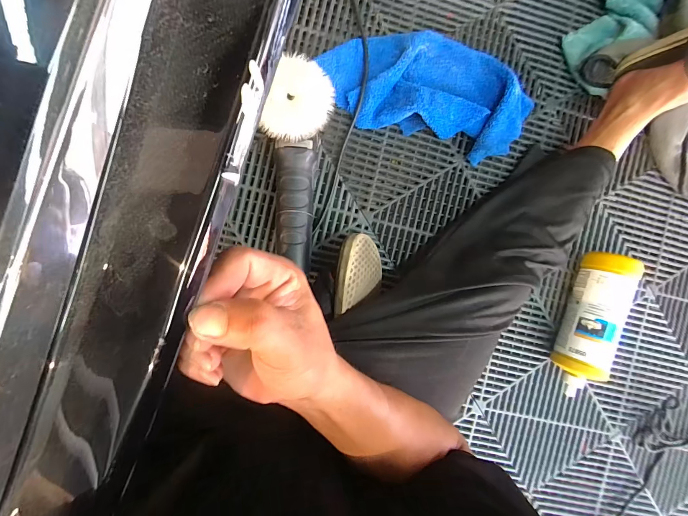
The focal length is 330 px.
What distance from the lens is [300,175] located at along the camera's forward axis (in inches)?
19.66

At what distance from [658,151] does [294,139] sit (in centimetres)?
63.8

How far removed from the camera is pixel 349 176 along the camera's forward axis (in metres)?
0.574

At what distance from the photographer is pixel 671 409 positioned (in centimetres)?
59.6

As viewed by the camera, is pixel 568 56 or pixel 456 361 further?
pixel 568 56

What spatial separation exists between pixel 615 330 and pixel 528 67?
1.541 ft

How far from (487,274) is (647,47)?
0.474m

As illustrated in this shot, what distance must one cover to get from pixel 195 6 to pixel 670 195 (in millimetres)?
802

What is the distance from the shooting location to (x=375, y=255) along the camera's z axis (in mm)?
529

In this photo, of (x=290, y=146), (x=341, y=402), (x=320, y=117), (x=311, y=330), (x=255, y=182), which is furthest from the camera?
(x=255, y=182)

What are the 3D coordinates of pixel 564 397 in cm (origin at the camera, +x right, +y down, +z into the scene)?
(39.3, 24.9, 59.2)

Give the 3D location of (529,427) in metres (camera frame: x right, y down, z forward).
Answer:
(0.332, 0.304, 0.594)

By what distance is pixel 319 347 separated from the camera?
0.200m

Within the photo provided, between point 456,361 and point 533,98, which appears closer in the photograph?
point 456,361

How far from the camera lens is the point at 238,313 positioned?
6.36 inches

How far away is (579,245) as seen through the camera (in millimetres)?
599

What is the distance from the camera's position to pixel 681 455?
619 mm

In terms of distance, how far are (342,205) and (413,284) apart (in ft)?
0.601

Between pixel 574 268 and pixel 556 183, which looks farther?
pixel 574 268

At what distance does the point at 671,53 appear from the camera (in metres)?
0.503

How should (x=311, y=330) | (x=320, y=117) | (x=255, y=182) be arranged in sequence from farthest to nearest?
(x=255, y=182), (x=320, y=117), (x=311, y=330)

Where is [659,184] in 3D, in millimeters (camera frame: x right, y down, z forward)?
(571, -133, 600)

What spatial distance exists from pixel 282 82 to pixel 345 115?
168 millimetres
